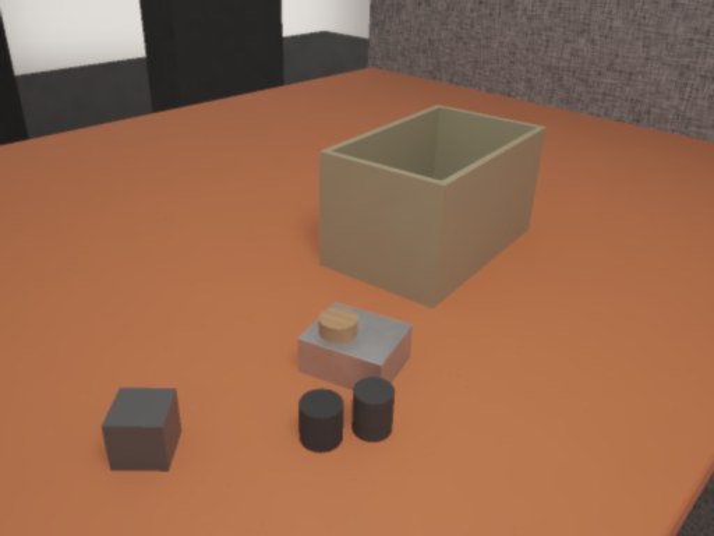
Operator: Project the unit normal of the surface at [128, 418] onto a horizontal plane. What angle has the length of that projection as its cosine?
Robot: 90 degrees
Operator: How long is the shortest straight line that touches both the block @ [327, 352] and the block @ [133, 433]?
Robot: 3 in
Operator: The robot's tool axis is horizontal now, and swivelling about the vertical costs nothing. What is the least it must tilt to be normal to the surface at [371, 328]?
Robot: 90 degrees
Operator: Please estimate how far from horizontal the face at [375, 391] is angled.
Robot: 0 degrees
